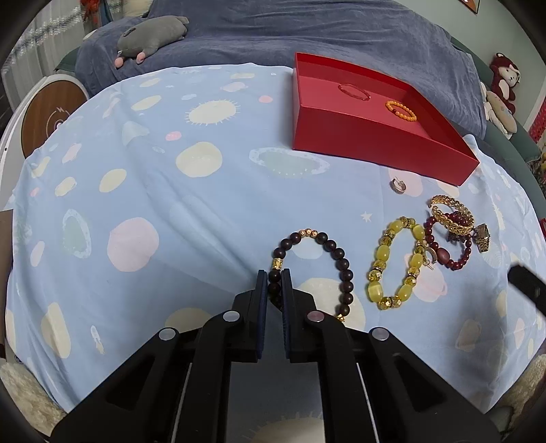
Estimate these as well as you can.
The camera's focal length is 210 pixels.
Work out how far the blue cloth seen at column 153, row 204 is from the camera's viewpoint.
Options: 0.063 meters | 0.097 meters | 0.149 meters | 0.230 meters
0.149 meters

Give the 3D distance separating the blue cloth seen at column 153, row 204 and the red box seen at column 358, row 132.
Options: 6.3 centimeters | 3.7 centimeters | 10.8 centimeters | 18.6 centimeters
18.6 centimeters

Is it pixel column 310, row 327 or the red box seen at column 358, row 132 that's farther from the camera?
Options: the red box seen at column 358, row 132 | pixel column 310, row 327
the red box seen at column 358, row 132

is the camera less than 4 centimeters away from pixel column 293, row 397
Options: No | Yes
No

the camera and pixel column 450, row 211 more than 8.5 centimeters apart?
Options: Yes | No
Yes

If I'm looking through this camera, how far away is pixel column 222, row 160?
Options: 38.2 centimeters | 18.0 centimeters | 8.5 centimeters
18.0 centimeters

